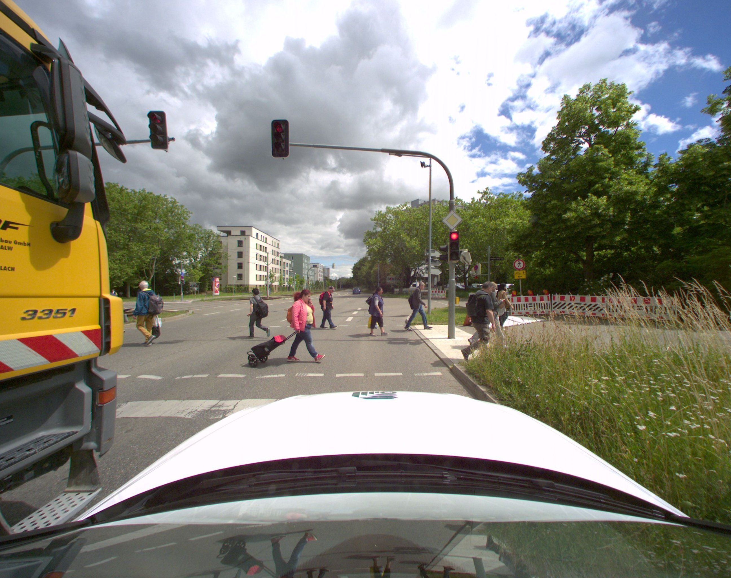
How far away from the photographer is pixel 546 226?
16146 mm

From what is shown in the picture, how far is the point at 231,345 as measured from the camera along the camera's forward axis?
7660mm

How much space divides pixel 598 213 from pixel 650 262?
6117 mm

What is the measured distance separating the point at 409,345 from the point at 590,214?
35.9ft

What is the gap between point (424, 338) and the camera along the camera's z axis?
7.94 meters

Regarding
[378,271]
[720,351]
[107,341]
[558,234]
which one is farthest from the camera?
[378,271]

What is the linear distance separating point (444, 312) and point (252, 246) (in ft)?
228

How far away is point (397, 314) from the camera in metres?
15.2

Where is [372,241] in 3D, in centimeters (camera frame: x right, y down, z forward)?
(25, -688, 4188)

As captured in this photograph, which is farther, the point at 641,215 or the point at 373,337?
the point at 641,215

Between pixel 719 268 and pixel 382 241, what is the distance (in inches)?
1415

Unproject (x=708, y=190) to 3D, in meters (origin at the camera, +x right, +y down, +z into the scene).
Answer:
(13.88, -3.91, 11.24)

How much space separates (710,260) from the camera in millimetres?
10113

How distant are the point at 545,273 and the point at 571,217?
733cm

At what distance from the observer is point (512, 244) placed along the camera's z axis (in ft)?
53.3

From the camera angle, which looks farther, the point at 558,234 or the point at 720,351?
the point at 558,234

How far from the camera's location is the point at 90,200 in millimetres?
1427

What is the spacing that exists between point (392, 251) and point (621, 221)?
33539mm

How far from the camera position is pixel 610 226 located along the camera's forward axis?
1214 cm

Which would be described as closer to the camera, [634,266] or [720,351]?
[720,351]

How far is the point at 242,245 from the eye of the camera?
71.4 m

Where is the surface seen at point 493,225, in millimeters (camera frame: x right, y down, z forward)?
(14045, -7035, 31367)

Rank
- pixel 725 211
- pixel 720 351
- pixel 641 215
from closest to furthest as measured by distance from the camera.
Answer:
pixel 720 351 → pixel 725 211 → pixel 641 215
